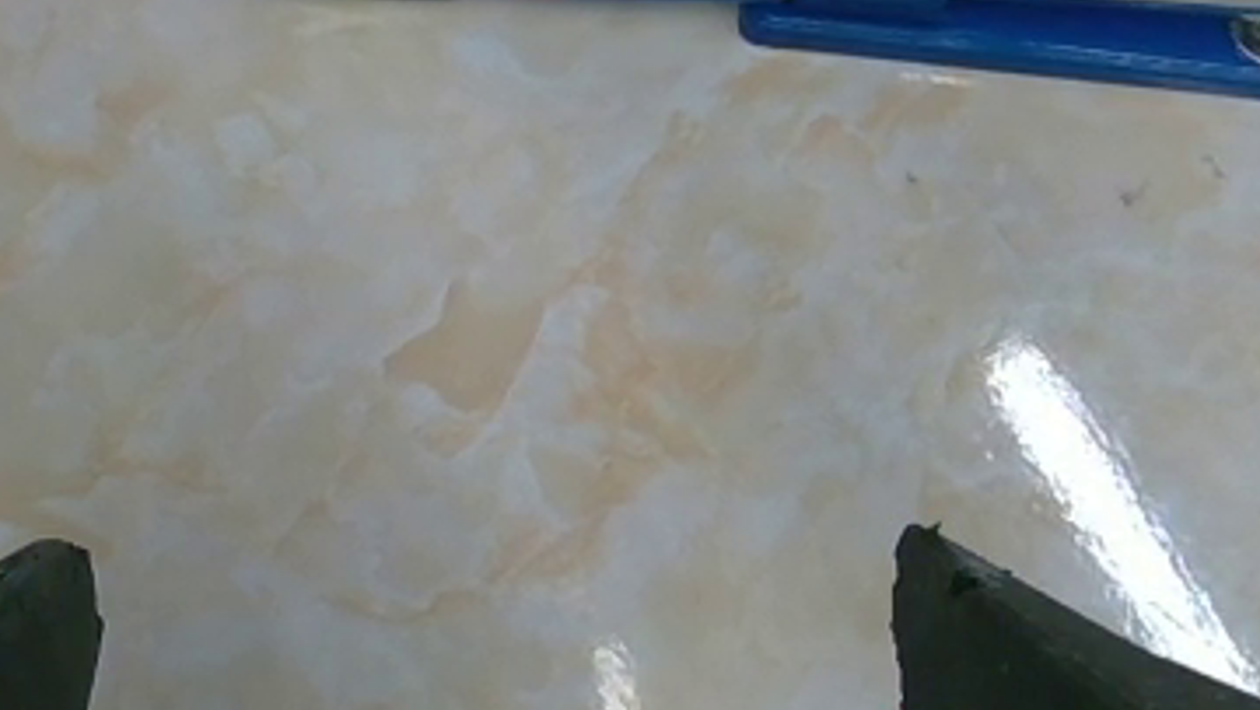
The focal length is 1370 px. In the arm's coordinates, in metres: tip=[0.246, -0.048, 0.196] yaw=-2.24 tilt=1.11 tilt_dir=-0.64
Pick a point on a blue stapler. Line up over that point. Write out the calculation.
Blue stapler: at (1240, 12)
Spot straight below the gripper: (534, 656)
Gap right in the image ~ 0.173 m
Gap up in the image ~ 0.152 m
Image right, in the arm's axes = (cos(yaw), sin(yaw)) = (cos(-2.24), sin(-2.24)) = (-0.620, -0.784)
Image up, in the arm's axes = (-sin(yaw), cos(yaw)) = (0.784, -0.620)
Move = gap right * image right + gap up * image up = 0.173 * (-0.620, -0.784) + 0.152 * (0.784, -0.620) = (0.012, -0.230) m
Goal = tip + move = (0.246, -0.048) + (0.012, -0.230) = (0.258, -0.278) m
Distance to move = sqrt(0.012**2 + (-0.230)**2) = 0.230 m
Lined up before the move (within 0.02 m)? 0.230 >= 0.02, so no
